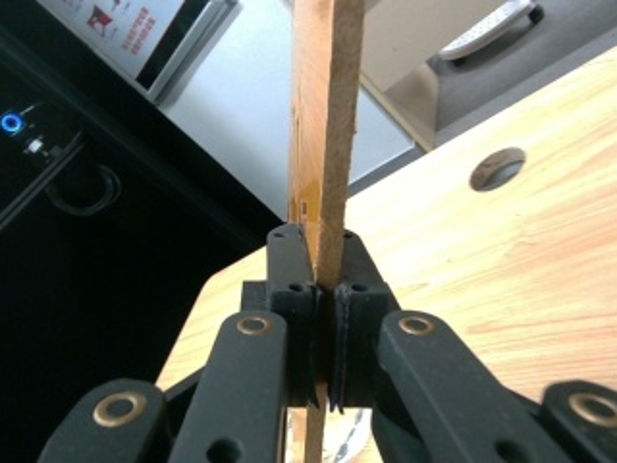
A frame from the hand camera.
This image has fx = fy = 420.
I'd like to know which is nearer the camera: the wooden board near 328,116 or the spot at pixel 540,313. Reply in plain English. In the depth comparison of the wooden board near 328,116 and the spot at pixel 540,313, the closer one is the wooden board near 328,116.
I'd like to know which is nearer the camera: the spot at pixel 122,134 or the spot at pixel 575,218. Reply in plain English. In the depth comparison of the spot at pixel 122,134 and the spot at pixel 575,218, the closer one is the spot at pixel 575,218.
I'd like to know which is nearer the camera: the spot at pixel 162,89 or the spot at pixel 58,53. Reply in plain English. In the depth comparison of the spot at pixel 162,89 and the spot at pixel 58,53, the closer one is the spot at pixel 58,53.
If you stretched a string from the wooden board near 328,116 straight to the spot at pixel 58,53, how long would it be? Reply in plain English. The distance separating the wooden board near 328,116 and the spot at pixel 58,53 is roughly 175.3 cm.
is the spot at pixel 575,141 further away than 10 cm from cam Yes
